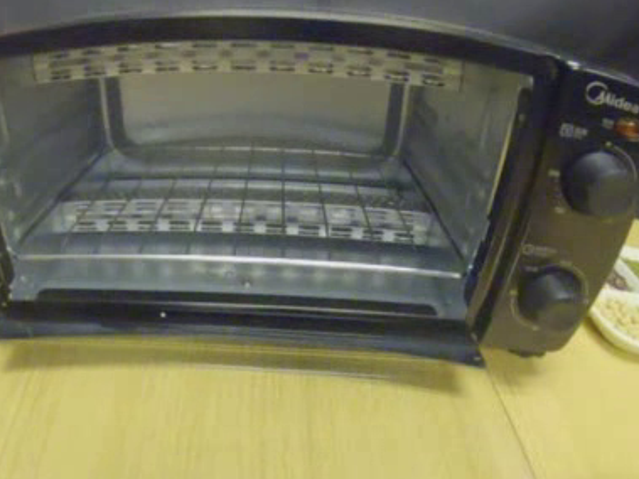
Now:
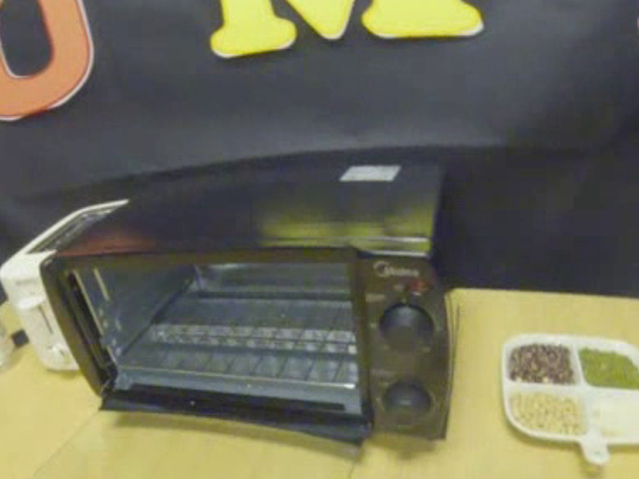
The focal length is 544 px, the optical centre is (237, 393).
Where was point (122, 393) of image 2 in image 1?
[23, 308]
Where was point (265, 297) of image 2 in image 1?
[222, 173]
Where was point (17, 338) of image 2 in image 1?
out of view
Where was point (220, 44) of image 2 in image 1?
out of view
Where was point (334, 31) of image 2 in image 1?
out of view
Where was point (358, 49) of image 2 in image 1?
out of view
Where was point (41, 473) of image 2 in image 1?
out of view
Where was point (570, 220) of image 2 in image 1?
hidden
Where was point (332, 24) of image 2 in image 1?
out of view
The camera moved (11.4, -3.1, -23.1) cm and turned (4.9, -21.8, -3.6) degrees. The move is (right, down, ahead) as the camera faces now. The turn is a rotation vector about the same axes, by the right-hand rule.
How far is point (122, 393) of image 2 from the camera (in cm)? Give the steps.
Match in image 1: (23, 308)
Lens distortion: too large to triangulate
Depth ≈ 54.2 cm
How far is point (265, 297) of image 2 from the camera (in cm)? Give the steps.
Match in image 1: (222, 173)
Lens distortion: too large to triangulate
Depth ≈ 60.4 cm
